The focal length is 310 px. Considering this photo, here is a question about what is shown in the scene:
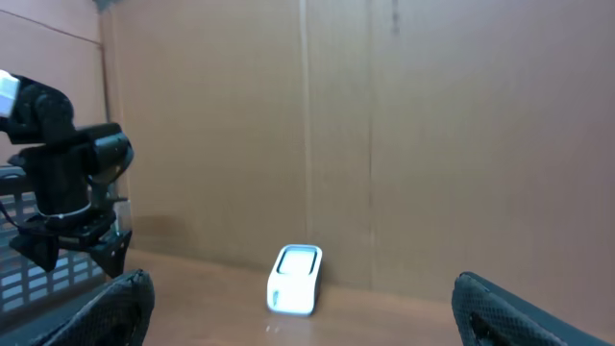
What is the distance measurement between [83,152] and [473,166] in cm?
61.6

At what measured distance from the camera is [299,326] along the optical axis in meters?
0.532

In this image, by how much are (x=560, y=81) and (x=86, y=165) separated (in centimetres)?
72.0

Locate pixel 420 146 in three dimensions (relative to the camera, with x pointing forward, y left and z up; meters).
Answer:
(0.585, -0.218, 0.047)

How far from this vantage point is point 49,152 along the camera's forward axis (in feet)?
1.284

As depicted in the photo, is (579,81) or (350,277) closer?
(579,81)

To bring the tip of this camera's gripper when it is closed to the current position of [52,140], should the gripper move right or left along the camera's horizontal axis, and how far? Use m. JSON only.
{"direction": "left", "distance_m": 0.311}

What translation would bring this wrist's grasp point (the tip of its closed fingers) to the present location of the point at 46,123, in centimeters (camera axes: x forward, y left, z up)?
(27.5, 30.9, 9.3)

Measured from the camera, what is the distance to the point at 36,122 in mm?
363

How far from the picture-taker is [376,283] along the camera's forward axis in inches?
25.64

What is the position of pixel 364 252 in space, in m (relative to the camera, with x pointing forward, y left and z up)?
(0.656, -0.127, -0.170)

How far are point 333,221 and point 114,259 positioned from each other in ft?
1.346

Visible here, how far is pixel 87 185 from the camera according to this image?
17.33 inches

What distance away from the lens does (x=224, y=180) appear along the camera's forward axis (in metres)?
0.802

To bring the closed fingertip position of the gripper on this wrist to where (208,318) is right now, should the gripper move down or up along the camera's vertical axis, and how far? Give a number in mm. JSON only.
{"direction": "down", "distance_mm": 233}

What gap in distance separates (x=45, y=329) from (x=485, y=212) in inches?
24.25

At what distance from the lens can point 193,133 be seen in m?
0.833

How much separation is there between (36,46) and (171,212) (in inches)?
23.30

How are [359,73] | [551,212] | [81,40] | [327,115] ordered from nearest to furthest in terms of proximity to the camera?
1. [551,212]
2. [359,73]
3. [327,115]
4. [81,40]

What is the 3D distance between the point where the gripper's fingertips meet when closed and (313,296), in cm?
50.3

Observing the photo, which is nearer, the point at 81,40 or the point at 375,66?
the point at 375,66

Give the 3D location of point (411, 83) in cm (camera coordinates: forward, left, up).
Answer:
(57.9, -20.0, 16.5)

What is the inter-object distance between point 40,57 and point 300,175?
82.1 centimetres

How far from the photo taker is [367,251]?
652 millimetres

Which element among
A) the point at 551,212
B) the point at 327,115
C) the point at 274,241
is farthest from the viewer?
the point at 274,241

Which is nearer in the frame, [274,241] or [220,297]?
[220,297]

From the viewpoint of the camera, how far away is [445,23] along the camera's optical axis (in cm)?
54.4
